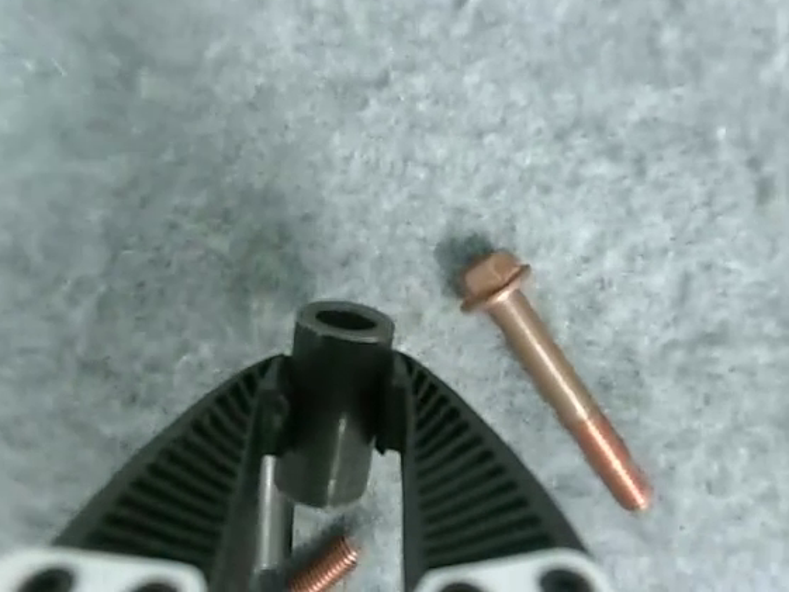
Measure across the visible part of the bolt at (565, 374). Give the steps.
True span ≈ 6.3 cm
Endpoints: (474, 261), (630, 455)
Span in pixels = √((630 - 474)² + (455 - 261)²) = 249 px
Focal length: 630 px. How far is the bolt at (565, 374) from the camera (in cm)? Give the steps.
Distance from the camera = focal length · true span / span in pixels = 630 · 6.3 / 249 = 15.9 cm
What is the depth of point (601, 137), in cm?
16.0
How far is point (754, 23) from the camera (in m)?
0.152
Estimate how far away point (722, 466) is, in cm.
15.9
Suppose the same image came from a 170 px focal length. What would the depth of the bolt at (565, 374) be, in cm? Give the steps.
Distance from the camera = focal length · true span / span in pixels = 170 · 6.3 / 249 = 4.3 cm
